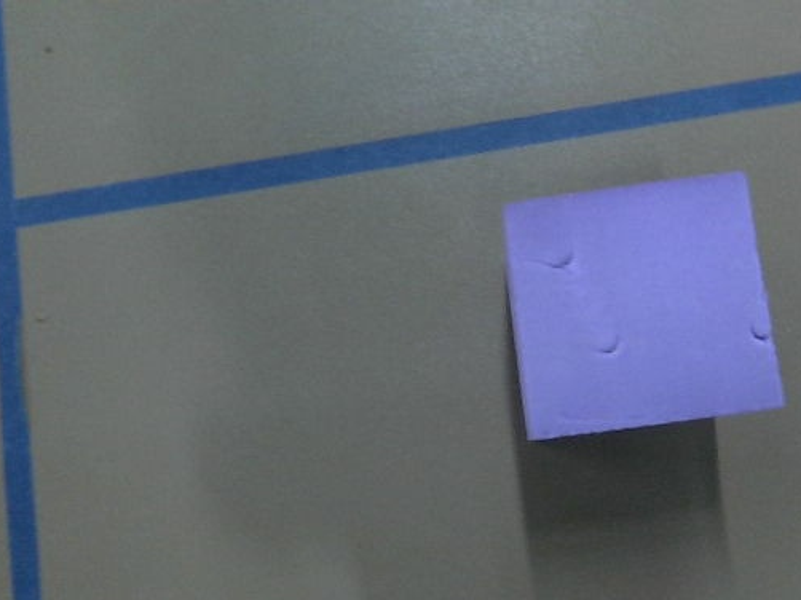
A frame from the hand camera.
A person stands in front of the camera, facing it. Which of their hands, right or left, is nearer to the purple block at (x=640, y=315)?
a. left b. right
a.
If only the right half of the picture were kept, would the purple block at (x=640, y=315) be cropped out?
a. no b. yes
a.
